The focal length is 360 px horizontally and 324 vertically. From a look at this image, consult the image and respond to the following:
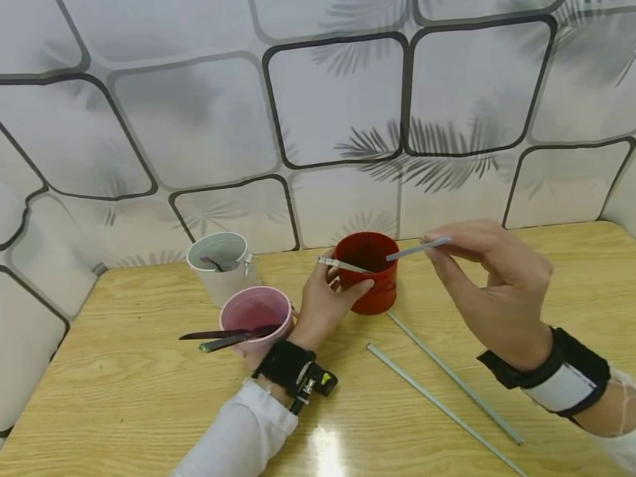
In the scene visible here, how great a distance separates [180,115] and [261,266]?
31.6cm

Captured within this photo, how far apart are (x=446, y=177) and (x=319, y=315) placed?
0.343m

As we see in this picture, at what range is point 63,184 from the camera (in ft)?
1.836

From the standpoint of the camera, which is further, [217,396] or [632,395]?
[217,396]

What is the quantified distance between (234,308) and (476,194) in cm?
45.7

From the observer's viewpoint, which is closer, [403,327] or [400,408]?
[400,408]

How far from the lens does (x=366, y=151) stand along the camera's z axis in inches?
22.49

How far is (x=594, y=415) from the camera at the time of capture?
30.3 centimetres

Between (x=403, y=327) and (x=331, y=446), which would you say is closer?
(x=331, y=446)

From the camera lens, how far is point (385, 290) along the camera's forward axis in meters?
0.526

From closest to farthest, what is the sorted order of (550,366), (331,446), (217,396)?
(550,366), (331,446), (217,396)

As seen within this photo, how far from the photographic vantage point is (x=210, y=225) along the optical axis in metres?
0.638

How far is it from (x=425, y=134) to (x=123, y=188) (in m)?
0.474

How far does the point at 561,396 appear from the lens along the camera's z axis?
0.948ft

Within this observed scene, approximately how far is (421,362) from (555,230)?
1.352 ft

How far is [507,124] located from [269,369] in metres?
0.517

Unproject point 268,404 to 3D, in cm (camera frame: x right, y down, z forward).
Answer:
(-5.4, 20.3, 39.9)

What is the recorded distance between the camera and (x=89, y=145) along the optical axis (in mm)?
500

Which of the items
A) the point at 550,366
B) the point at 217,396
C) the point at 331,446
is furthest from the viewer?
the point at 217,396

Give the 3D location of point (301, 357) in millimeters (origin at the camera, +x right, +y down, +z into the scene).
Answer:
(-19, 154, 422)

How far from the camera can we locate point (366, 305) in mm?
536

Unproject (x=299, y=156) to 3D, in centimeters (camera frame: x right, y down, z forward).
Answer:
(-2.9, -14.3, 56.9)

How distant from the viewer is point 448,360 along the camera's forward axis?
1.666 feet
